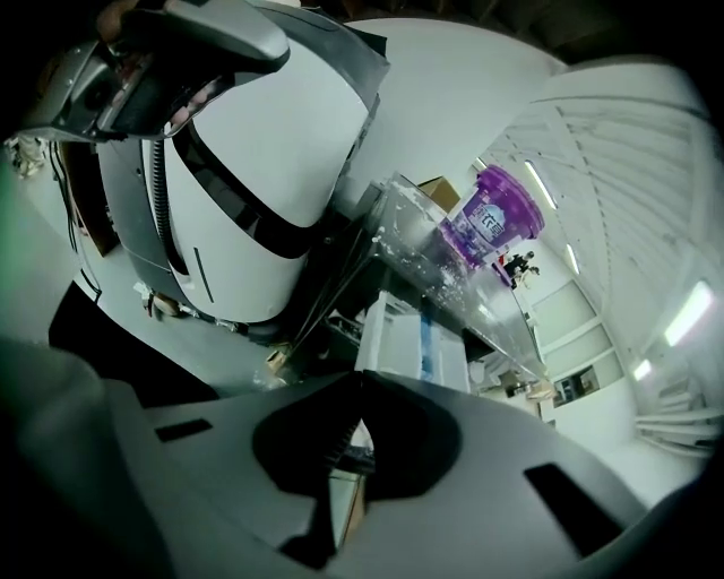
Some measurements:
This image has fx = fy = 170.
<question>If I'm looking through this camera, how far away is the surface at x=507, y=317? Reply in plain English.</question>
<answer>Relative to the camera, the surface at x=507, y=317 sits at a depth of 0.292 m.</answer>
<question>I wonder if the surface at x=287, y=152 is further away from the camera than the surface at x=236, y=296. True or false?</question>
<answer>false</answer>
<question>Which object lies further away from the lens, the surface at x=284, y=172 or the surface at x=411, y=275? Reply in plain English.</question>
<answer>Comparing how far the surface at x=284, y=172 and the surface at x=411, y=275 are from the camera, the farther is the surface at x=284, y=172.</answer>
